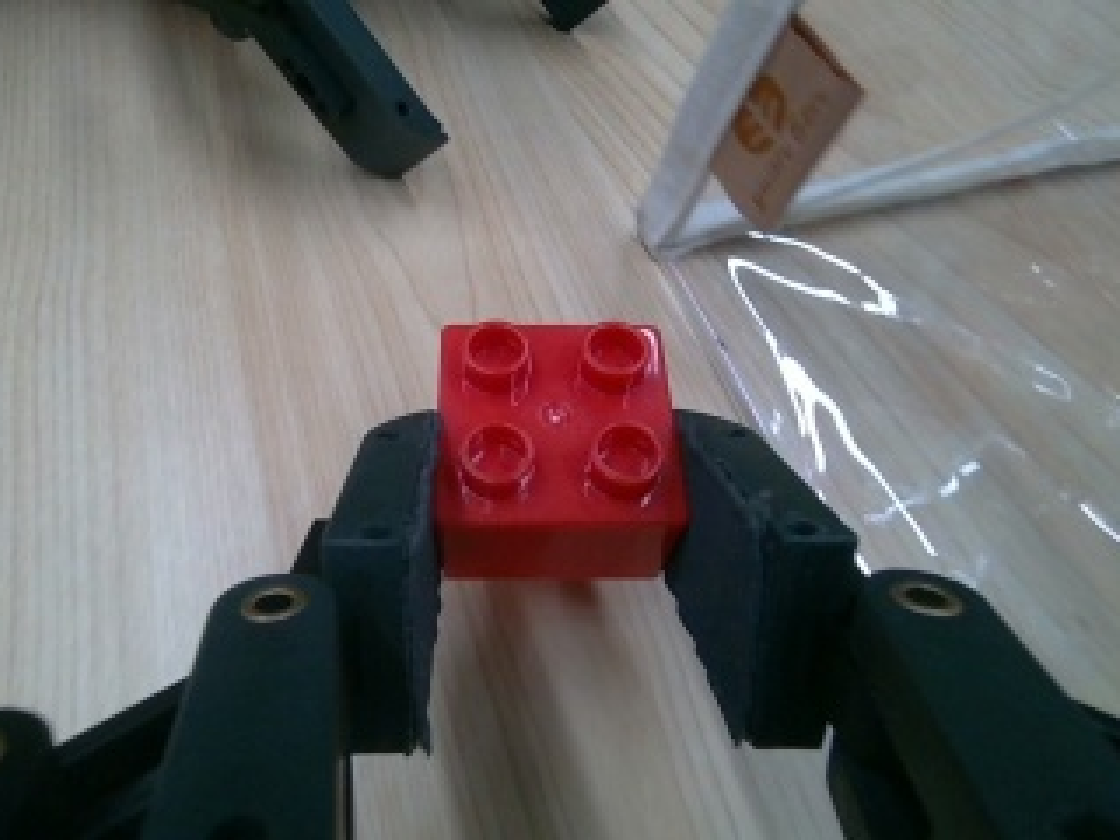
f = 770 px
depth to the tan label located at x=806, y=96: 11.6 cm
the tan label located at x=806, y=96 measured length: 3.0 cm
